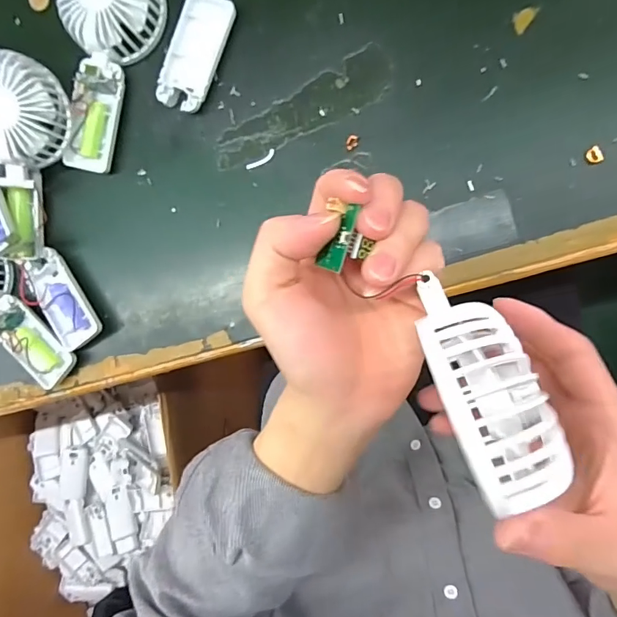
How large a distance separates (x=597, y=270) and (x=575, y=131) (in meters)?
0.891

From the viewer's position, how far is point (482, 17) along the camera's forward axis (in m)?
0.362

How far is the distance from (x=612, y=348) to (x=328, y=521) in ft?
3.677

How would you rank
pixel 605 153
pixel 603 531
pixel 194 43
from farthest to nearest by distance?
1. pixel 194 43
2. pixel 605 153
3. pixel 603 531

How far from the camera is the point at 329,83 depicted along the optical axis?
386mm

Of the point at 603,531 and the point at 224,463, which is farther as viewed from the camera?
the point at 224,463

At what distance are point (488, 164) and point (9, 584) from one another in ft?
3.193

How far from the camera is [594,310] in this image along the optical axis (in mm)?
1108

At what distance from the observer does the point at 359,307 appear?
0.220 metres

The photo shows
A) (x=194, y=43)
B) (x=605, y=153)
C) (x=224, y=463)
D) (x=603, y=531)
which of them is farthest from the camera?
(x=194, y=43)

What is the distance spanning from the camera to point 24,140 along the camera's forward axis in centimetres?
38.6

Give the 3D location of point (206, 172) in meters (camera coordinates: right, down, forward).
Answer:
(-0.091, -0.122, 0.407)

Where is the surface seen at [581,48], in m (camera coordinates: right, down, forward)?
(0.214, -0.204, 0.347)

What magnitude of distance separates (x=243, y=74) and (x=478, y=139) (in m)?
0.209

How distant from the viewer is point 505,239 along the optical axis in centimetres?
36.0

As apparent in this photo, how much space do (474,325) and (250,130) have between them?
301 mm

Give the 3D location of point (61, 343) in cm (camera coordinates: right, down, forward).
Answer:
(-23.3, 3.4, 42.7)

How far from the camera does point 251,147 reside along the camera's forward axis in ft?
1.314

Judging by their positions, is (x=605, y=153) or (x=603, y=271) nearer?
(x=605, y=153)

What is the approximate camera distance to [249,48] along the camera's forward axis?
39.6 centimetres

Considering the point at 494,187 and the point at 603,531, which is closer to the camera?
the point at 603,531

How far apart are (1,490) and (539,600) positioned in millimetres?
845

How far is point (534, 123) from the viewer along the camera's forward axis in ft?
1.170
